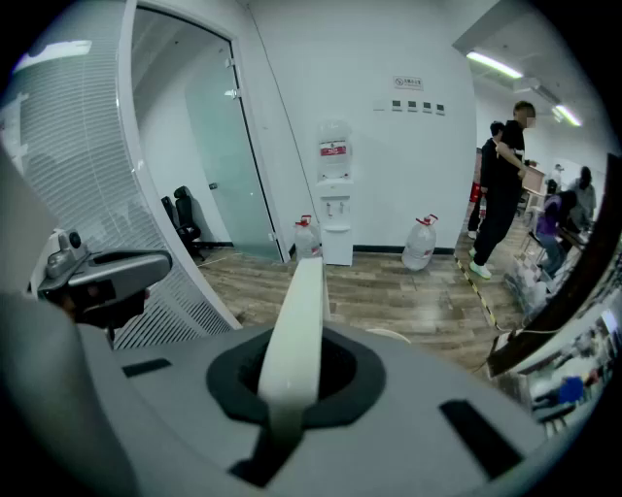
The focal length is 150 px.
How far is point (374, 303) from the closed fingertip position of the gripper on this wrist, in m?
1.134

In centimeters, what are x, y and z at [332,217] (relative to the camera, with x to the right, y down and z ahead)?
(20.4, -24.4, 119.2)

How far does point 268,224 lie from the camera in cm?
137.8

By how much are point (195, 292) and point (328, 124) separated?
4.250 ft

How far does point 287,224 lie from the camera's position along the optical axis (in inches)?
59.27

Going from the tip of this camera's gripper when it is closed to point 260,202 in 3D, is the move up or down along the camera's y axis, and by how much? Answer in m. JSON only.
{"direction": "up", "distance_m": 0.462}

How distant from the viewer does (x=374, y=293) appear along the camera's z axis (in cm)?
111.2

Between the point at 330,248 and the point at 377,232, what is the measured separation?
1.696 ft

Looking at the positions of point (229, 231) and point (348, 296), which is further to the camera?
point (229, 231)

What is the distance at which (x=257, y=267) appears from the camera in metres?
1.632

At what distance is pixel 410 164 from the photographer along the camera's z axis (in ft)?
3.175

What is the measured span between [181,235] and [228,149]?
1616mm

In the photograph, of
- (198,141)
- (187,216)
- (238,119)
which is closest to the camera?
(238,119)

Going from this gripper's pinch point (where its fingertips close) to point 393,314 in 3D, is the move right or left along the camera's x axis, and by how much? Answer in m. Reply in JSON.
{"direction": "right", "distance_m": 0.626}

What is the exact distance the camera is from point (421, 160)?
3.010 ft

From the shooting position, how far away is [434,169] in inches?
35.84

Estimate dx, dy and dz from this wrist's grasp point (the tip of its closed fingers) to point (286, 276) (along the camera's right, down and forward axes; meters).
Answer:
(-0.215, 0.238, 1.346)

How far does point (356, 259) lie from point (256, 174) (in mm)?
1250

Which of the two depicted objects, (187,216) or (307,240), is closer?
(307,240)

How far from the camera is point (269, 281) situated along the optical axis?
1.425 metres

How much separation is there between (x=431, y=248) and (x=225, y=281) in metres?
2.074

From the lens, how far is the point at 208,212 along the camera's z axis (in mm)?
1902

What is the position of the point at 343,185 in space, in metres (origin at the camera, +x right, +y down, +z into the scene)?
(0.258, -0.450, 1.012)

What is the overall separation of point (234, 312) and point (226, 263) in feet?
2.778

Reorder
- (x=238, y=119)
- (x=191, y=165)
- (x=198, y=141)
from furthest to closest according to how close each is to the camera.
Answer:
(x=191, y=165) > (x=198, y=141) > (x=238, y=119)

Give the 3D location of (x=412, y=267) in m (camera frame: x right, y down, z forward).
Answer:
(0.984, 0.190, 1.211)
